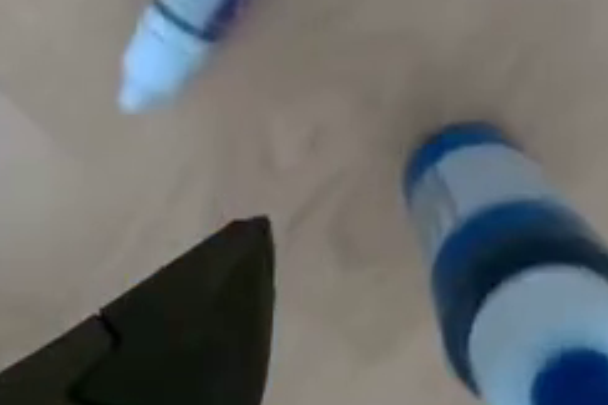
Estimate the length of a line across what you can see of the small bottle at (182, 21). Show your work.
Physical size ≈ 1.7 cm
Edge pixels: (151, 1), (213, 42)
Size in pixels = √((213 - 151)² + (42 - 1)²) = 74 px
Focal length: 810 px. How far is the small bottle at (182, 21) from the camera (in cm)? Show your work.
Depth = focal length · physical size / size in pixels = 810 · 1.7 / 74 = 18.6 cm
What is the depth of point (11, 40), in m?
0.20
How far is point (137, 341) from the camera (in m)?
0.07
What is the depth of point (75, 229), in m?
0.22
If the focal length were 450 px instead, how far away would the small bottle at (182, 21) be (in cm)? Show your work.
Depth = focal length · physical size / size in pixels = 450 · 1.7 / 74 = 10.3 cm
